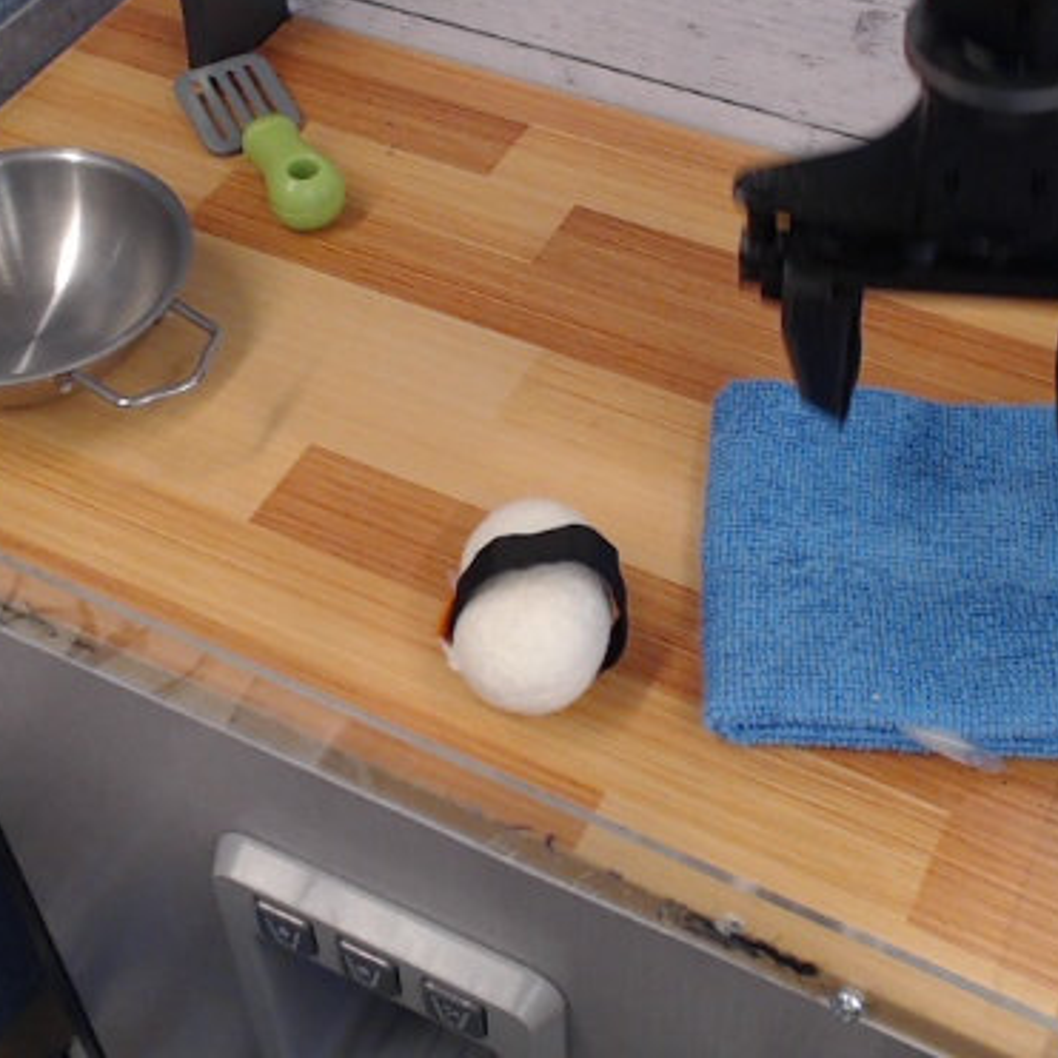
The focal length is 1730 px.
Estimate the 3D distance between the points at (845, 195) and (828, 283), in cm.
1.9
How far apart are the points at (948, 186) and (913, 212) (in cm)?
1.5
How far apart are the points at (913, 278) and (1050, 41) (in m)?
0.079
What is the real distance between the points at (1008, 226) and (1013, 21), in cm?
5.4
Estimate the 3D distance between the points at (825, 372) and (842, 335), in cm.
1.4
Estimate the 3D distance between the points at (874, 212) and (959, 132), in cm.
3.2
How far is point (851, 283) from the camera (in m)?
0.372
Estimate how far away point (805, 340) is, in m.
0.383
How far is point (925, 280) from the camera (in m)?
0.376
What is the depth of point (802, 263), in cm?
37.2
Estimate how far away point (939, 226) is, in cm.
35.4
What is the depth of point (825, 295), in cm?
37.1
